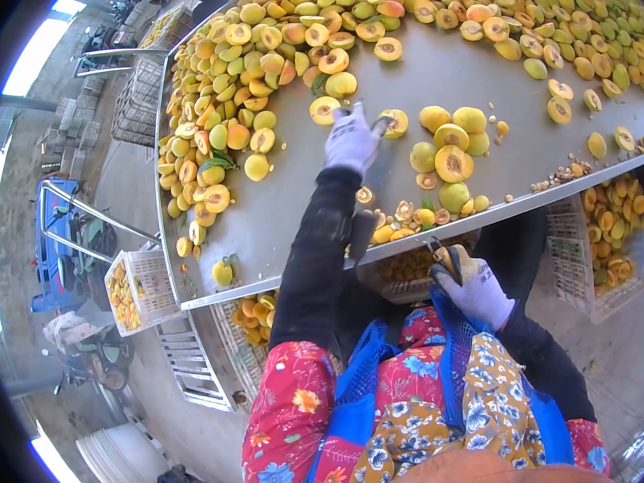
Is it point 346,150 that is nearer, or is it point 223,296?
point 346,150

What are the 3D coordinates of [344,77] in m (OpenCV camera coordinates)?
(0.039, -0.352, 0.444)

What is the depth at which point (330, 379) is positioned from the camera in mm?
280

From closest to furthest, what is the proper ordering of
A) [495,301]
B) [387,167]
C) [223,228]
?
[495,301] < [387,167] < [223,228]

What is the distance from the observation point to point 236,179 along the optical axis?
1.930 feet

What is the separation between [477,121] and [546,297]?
79.3 centimetres

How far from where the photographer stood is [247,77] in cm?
50.1

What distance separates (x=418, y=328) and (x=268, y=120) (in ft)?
1.840

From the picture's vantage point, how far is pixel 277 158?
538 millimetres

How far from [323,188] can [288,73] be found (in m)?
0.361

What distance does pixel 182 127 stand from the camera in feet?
1.864

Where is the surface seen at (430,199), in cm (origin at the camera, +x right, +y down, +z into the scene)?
(19.8, -7.8, 41.5)

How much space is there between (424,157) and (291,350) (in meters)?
0.379

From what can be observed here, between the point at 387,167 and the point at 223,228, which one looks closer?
the point at 387,167

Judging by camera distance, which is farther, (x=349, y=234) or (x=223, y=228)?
(x=223, y=228)

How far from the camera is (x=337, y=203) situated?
327mm

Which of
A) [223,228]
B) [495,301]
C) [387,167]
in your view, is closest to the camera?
[495,301]

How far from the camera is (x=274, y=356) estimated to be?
0.265 meters

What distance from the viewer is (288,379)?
23.8 centimetres

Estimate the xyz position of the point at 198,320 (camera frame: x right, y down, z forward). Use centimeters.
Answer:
(-65.9, 41.1, 114.0)

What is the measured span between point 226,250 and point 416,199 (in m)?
0.474

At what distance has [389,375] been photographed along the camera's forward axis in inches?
10.55

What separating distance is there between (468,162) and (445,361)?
1.064 ft
